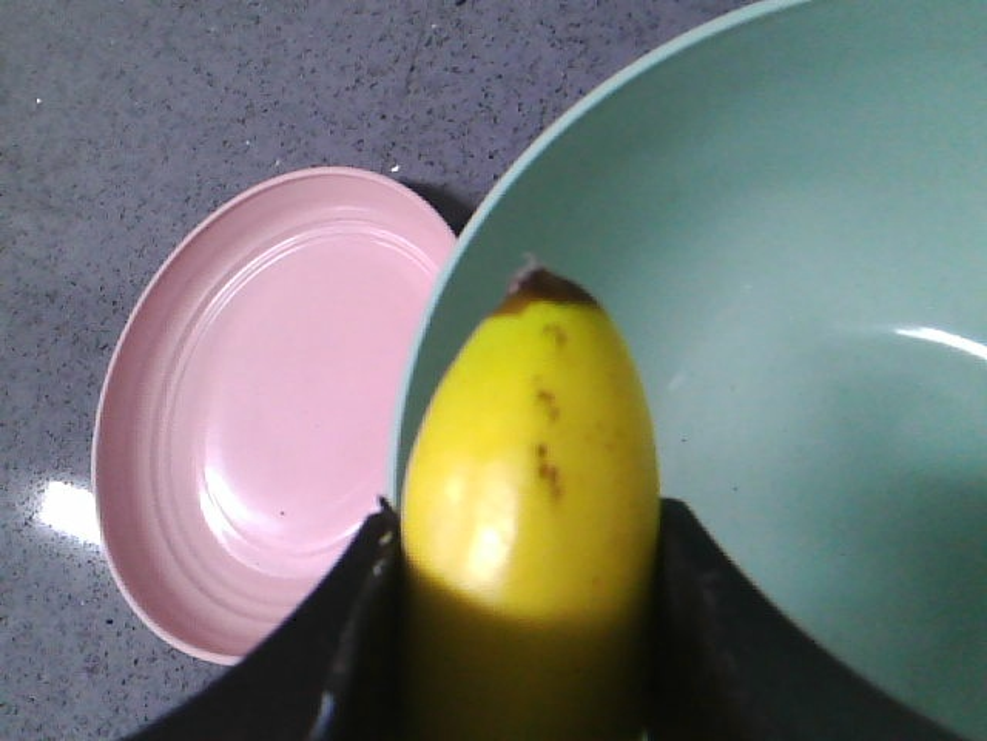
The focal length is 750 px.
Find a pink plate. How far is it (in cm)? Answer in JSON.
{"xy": [249, 402], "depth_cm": 34.0}
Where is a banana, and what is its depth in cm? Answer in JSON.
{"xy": [529, 500], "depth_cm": 8.6}
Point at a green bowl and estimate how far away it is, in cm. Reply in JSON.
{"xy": [765, 196], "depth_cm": 21.3}
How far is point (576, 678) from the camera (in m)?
0.084
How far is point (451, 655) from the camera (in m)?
0.086
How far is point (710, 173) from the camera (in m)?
0.207
